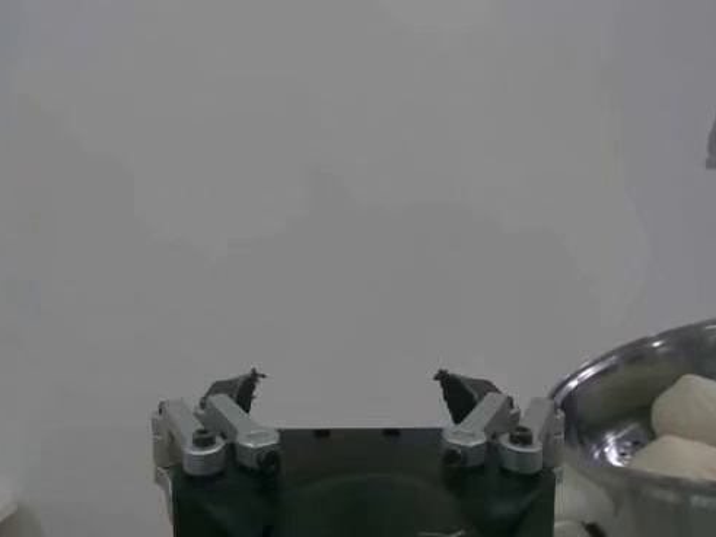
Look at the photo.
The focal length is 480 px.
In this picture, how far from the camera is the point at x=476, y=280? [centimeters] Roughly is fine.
66 centimeters

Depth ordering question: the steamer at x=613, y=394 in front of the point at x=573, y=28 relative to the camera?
yes

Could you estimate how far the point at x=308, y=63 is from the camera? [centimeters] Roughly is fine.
63 centimeters

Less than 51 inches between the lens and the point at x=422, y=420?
yes

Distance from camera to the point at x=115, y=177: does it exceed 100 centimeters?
no

